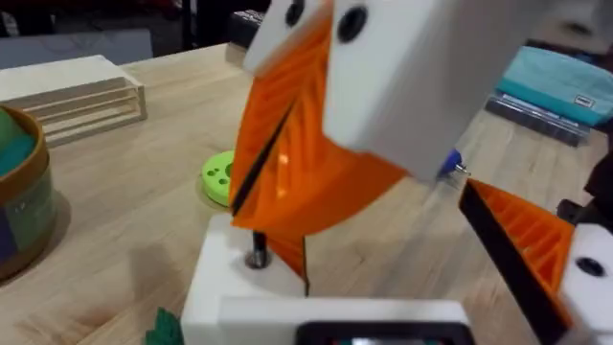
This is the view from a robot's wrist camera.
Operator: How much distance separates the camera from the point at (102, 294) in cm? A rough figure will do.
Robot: 28 cm
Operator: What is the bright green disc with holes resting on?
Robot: The bright green disc is resting on a light wooden surface.
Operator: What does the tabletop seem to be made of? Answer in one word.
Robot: Wood
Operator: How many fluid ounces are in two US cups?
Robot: 16 fluid ounces
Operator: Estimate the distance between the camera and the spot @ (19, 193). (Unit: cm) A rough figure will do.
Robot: 25 cm
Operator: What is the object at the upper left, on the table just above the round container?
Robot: It is a pale box or crate with a flat top and slatted sides.
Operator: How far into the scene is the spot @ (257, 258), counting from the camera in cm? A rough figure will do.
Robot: 13 cm
